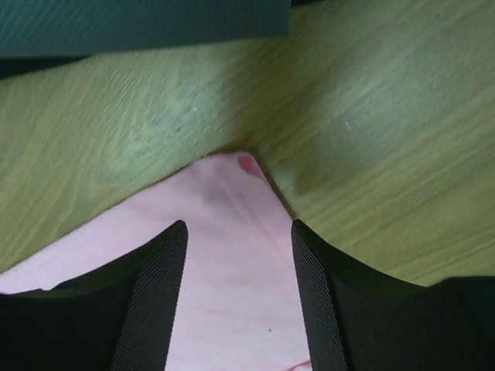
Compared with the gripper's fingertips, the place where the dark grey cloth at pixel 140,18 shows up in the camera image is higher.
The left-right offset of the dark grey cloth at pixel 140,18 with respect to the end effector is 0.9 inches left.
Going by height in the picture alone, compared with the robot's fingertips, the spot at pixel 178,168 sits higher.
